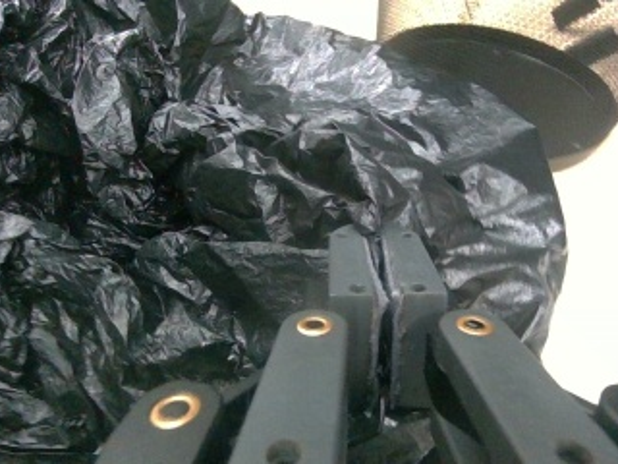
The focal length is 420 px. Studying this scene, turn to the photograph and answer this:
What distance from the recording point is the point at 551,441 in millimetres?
47

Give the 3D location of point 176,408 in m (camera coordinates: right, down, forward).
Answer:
(-0.018, 0.024, 0.059)

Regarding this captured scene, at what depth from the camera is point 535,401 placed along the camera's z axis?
0.175 feet

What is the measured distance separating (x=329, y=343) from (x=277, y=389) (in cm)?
1.3

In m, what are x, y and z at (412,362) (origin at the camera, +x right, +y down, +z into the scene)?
(0.021, 0.026, 0.083)

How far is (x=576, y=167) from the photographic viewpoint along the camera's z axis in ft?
0.946

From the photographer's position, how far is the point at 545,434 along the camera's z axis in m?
0.048

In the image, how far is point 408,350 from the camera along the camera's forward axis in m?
0.082

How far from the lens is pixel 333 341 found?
0.221 feet

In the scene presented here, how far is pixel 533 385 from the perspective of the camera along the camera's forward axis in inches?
2.21

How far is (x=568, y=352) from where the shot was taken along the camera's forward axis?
0.659 ft

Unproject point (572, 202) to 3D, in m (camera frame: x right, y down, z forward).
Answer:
(0.173, -0.020, 0.265)

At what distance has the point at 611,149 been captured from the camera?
0.301 meters
